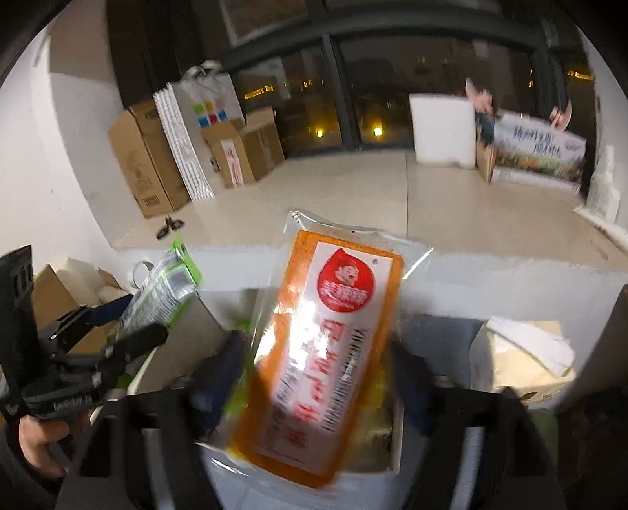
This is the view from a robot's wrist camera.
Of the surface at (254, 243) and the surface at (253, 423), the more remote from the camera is the surface at (254, 243).
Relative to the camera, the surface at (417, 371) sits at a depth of 7.8 cm.
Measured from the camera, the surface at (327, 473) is 8.0 cm away.
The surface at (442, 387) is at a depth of 6.7 cm.
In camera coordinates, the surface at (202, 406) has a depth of 6.4 cm.
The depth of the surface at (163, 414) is 5.6 cm.
